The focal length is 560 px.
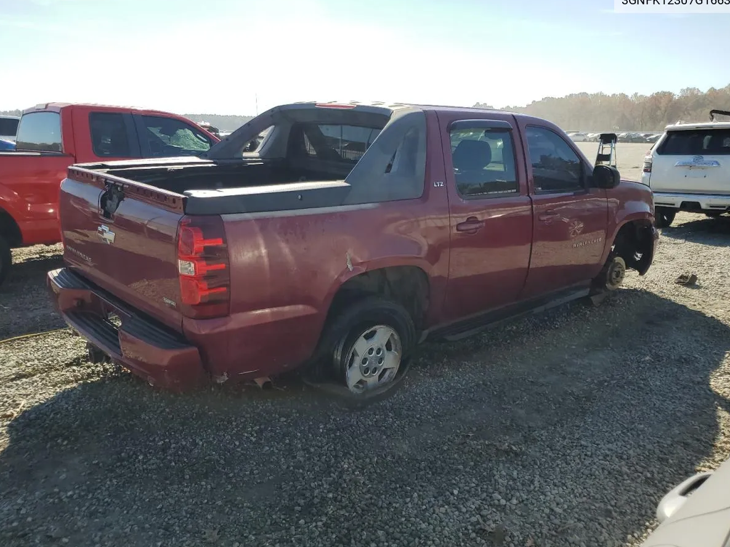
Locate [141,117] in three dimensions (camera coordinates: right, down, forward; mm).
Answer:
(-2739, -1918, 6914)

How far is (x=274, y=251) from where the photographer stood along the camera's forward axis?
9.58ft

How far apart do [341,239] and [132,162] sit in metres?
2.09

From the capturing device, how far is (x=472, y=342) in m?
4.81

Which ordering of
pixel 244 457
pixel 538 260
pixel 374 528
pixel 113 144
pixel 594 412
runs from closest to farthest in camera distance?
pixel 374 528 < pixel 244 457 < pixel 594 412 < pixel 538 260 < pixel 113 144

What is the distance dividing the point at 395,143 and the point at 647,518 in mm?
2491

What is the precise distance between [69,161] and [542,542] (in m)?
6.03

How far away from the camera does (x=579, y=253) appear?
4977 mm

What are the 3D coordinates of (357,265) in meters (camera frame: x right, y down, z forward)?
(-0.04, -0.05, 3.31)

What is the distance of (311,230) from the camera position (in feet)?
10.1

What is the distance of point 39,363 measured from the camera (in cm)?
414

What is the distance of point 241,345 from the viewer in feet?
9.63

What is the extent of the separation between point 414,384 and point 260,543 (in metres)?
1.80

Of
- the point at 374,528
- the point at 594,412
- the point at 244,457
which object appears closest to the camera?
the point at 374,528

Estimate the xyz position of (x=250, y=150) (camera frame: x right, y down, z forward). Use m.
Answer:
(-1.07, -1.15, 5.28)

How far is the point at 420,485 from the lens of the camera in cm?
289

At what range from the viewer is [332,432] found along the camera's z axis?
3.36 metres

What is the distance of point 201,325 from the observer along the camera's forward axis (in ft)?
9.19

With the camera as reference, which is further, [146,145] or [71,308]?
[146,145]

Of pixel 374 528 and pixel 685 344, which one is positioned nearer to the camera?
pixel 374 528

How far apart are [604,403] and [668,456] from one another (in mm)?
629

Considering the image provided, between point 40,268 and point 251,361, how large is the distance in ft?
17.1
